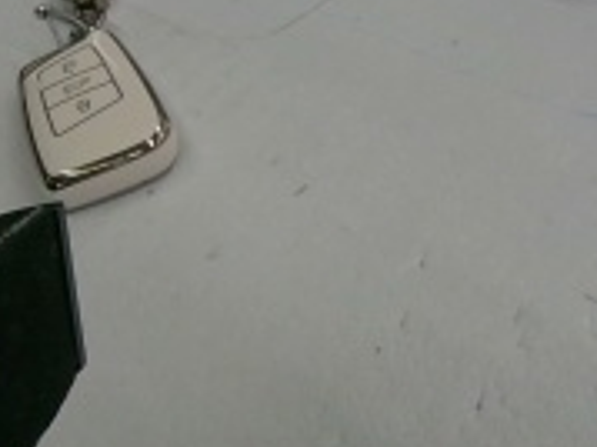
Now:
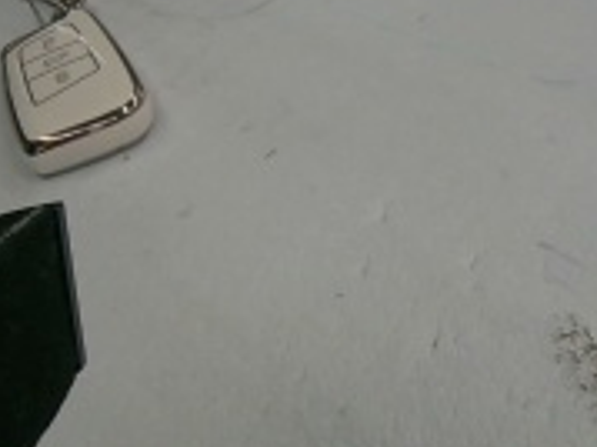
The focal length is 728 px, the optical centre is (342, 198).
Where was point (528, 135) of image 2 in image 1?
[570, 173]
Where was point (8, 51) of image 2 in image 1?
[26, 74]
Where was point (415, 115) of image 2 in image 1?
[451, 149]
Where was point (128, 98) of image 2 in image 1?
[153, 130]
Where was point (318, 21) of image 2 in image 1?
[347, 44]
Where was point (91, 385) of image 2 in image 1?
[119, 446]
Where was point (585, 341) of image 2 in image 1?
out of view
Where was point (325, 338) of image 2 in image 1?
[363, 398]
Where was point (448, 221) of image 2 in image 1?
[489, 269]
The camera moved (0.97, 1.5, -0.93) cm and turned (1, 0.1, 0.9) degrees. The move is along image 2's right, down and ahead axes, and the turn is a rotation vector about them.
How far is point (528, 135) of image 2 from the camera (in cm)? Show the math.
Same point in image 1: (570, 173)
Lens distortion: small
With the camera's turn undone = (570, 173) rotated by (-1, -0.1, -0.9) degrees = (568, 182)
Parallax in y = 182 - 135 = 47 px
Pixels from centre = 182 - 198 = -16 px
Depth = (focal length * move down - pixels from centre * move ahead) / parallax = (728 * 1.5 - (-16) * (-0.93)) / 47 = (1092 - 14.88) / 47 = 1077.12 / 47 = 22.9 cm
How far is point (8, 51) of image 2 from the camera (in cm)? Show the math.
Same point in image 1: (26, 74)
Lens distortion: small
With the camera's turn undone = (26, 74) rotated by (-1, -0.1, -0.9) degrees = (24, 92)
Parallax in y = 92 - 51 = 41 px
Pixels from centre = 92 - 198 = -106 px
Depth = (focal length * move down - pixels from centre * move ahead) / parallax = (728 * 1.5 - (-106) * (-0.93)) / 41 = (1092 - 98.58) / 41 = 993.42 / 41 = 24.2 cm
